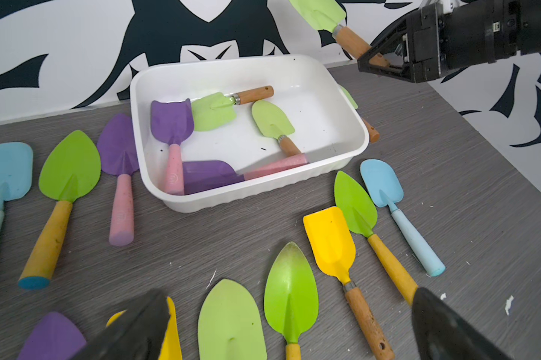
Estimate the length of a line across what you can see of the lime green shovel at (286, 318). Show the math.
Physical size ~ 6.4 cm
Edge pixels: (266, 318), (316, 318)
Size in the image = 316 - 266 = 50 px
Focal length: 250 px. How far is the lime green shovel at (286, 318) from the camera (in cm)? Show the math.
Distance from the camera = focal length * physical size / size in the image = 250 * 6.4 / 50 = 32.0 cm
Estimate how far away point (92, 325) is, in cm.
27.6
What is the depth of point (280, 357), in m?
0.29
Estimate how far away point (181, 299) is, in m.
0.31
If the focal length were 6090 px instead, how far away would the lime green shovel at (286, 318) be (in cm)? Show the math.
Distance from the camera = focal length * physical size / size in the image = 6090 * 6.4 / 50 = 779.5 cm
